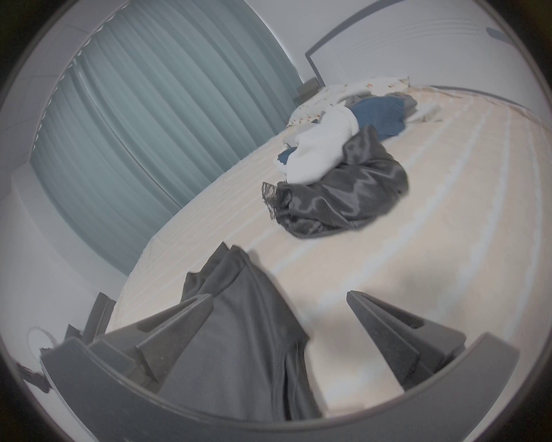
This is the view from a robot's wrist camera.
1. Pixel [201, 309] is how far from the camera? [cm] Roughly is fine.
Roughly 8 centimeters.
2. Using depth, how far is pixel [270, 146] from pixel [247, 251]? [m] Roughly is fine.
About 0.71 meters apart.
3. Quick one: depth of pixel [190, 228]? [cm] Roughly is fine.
Around 55 centimeters.
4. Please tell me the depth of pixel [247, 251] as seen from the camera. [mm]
Roughly 255 millimeters from the viewpoint.
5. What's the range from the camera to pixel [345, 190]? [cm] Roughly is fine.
17 centimeters or so.
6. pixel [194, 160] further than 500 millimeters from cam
Yes
